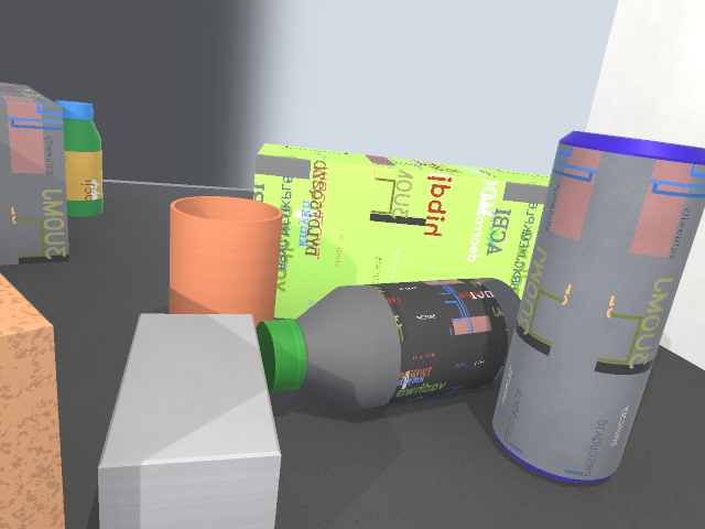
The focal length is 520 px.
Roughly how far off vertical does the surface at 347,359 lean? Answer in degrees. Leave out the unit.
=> 14
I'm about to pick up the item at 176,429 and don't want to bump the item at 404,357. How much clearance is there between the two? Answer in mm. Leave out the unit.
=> 5
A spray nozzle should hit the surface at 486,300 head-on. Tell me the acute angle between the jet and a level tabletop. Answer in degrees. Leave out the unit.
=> 61
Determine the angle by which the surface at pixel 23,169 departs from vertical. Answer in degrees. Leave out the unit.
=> 0
